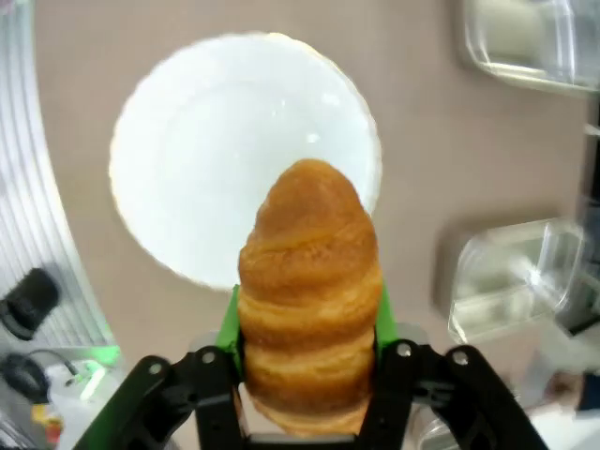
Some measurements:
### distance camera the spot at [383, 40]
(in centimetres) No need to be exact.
I'd estimate 24 cm.

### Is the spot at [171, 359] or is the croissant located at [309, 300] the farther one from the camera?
The spot at [171, 359] is the farther one.

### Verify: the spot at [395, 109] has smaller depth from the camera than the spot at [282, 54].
no

